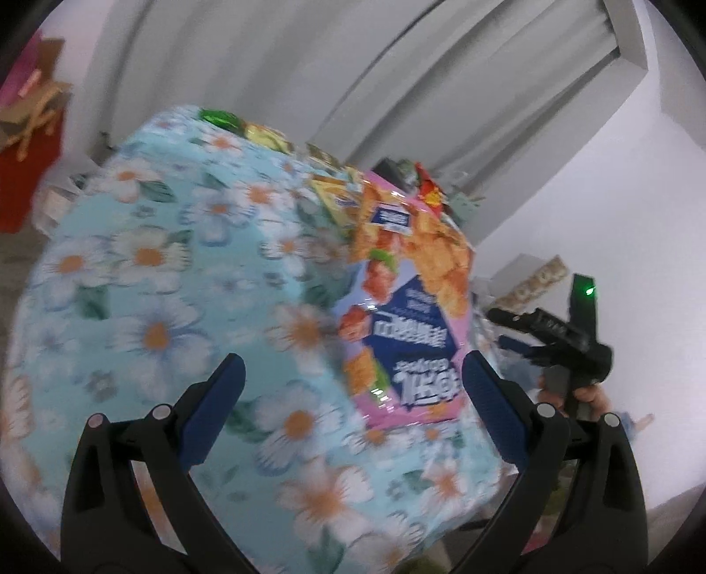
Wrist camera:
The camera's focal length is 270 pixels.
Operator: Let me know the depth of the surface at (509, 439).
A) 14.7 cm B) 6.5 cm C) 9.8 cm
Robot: B)
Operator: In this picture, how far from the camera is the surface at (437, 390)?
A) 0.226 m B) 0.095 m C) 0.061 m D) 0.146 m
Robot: A)
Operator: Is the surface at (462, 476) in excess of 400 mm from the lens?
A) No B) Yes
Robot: A)
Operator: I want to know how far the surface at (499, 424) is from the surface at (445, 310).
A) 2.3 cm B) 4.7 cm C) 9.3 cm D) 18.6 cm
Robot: D)
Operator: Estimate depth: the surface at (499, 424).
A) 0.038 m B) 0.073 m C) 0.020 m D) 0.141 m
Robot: B)
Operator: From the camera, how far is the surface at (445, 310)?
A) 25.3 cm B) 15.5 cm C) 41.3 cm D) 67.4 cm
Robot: A)
